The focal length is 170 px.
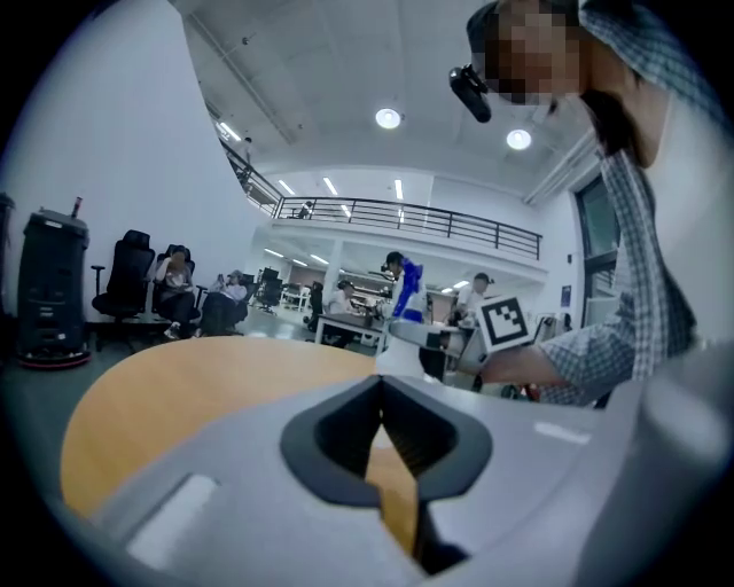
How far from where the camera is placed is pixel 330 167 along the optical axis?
11.549 ft

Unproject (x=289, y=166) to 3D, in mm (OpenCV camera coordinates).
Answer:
(-2048, -3205, 3671)

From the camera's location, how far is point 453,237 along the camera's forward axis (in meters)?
3.31

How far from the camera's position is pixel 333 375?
19.83 inches

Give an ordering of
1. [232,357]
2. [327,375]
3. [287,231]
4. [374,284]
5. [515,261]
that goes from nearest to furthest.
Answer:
[232,357] < [327,375] < [515,261] < [287,231] < [374,284]

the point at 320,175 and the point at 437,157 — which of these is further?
the point at 320,175

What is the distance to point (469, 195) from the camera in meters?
3.31

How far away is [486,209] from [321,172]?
4.14 m

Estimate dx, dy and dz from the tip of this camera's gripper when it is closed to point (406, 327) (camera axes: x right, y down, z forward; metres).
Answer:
(0.043, -0.003, 0.121)

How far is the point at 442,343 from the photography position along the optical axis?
0.694ft

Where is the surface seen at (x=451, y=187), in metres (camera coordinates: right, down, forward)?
(1.870, -2.362, 3.388)

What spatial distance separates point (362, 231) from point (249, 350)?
3.28 meters

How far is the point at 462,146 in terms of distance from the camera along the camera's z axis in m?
2.95

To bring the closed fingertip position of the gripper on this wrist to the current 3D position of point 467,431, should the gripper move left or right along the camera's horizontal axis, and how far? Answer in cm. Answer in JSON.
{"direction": "right", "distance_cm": 2.6}

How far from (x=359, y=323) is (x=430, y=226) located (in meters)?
2.85

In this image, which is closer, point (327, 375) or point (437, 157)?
point (327, 375)

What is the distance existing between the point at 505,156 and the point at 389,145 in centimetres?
272.8

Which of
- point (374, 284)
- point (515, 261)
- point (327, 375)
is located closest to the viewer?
point (327, 375)

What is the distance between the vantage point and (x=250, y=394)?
276 millimetres

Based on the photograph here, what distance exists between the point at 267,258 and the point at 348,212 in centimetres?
258.7

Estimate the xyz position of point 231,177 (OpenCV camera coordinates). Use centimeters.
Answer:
(-180.7, -149.4, 166.4)

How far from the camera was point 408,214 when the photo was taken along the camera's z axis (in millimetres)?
3507

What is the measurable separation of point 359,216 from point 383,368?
12.731 ft

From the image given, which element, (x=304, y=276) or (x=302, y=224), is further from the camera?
(x=304, y=276)

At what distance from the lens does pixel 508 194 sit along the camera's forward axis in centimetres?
316.6

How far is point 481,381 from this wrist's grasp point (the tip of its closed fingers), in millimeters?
177

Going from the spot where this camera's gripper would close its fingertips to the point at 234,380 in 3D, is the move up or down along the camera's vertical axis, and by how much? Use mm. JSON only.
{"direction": "down", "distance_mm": 141}
